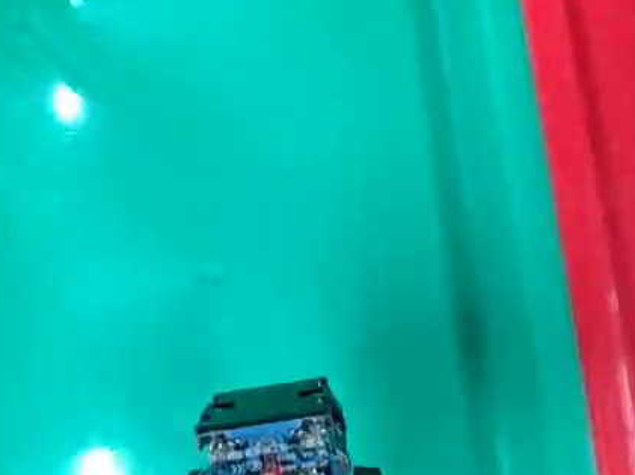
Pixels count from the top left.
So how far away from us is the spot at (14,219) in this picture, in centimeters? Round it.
around 25 cm
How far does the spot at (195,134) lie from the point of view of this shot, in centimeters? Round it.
around 25 cm
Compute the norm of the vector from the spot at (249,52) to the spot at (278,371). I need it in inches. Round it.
around 5 in
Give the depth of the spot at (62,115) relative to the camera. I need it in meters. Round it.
around 0.26 m
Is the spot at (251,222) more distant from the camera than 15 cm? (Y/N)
Y
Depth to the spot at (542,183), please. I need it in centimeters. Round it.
around 20 cm
